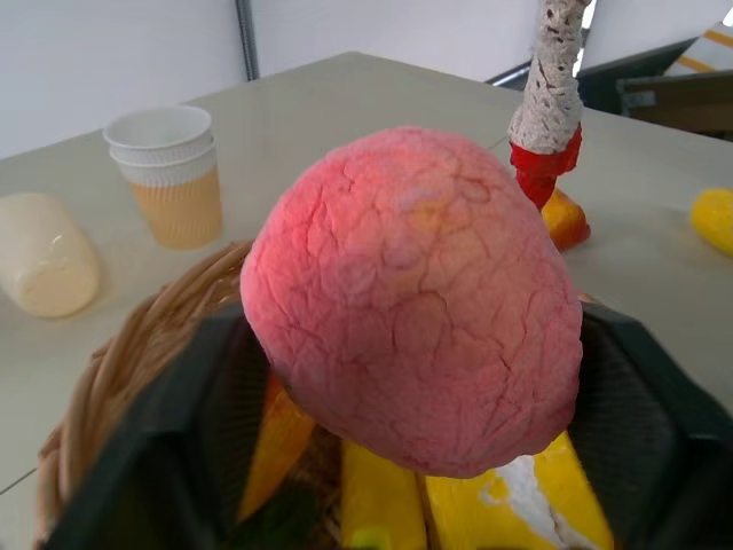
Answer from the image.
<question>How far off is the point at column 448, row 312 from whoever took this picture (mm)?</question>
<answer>Seen from the camera, the point at column 448, row 312 lies at a depth of 69 mm.</answer>
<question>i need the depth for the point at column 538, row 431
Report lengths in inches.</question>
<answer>Along the camera's viewing axis, the point at column 538, row 431 is 3.1 in out.</answer>
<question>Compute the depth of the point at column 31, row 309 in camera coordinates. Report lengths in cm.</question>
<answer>From the lens, the point at column 31, row 309 is about 30.9 cm away.</answer>
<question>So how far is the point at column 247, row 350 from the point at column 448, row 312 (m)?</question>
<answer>The 3D distance between the point at column 247, row 350 and the point at column 448, row 312 comes to 0.035 m.</answer>
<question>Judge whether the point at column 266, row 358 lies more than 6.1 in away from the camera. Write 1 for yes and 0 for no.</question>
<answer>0</answer>
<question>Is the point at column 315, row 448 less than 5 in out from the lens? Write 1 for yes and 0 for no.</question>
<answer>0</answer>
